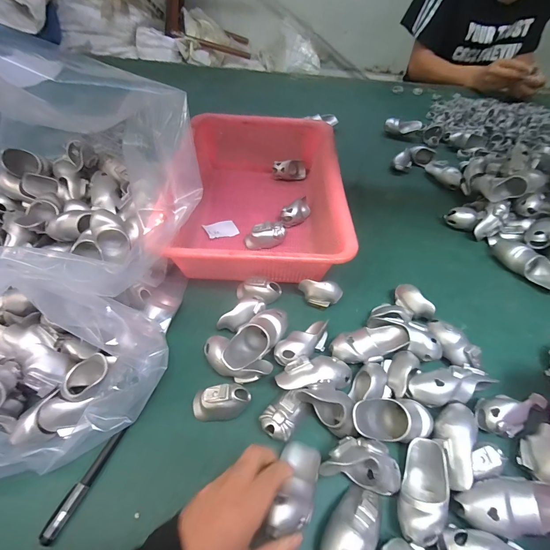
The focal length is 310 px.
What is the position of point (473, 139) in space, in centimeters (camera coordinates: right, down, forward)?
(43.7, -29.7, 68.6)

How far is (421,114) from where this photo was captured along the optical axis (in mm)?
797

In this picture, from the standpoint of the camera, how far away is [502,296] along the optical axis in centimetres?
45.1

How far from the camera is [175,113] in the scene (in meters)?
0.333

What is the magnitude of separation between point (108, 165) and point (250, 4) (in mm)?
1565

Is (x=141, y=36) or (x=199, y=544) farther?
(x=141, y=36)

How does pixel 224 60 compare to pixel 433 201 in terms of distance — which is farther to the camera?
pixel 224 60

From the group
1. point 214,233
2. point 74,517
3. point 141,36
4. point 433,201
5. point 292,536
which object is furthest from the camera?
point 141,36

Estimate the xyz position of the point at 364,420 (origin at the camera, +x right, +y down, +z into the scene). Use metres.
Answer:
(0.086, 0.141, 0.302)

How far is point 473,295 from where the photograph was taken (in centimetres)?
44.5

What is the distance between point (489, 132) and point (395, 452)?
746mm

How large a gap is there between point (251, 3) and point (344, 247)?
68.03 inches

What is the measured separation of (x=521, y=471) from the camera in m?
0.304

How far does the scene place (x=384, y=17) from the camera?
1.520m

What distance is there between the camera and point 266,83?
901 millimetres

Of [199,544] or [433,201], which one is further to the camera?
[433,201]

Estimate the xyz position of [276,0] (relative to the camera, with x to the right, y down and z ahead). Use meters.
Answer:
(0.010, -1.340, 1.523)

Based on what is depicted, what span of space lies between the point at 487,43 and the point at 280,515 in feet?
4.363

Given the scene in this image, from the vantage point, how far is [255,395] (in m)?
0.347

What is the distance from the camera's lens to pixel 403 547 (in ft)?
0.826

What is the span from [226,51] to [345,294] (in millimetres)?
1551

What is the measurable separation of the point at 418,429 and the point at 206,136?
547 mm

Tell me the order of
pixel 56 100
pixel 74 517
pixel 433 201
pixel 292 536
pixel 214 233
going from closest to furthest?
pixel 292 536
pixel 74 517
pixel 56 100
pixel 214 233
pixel 433 201
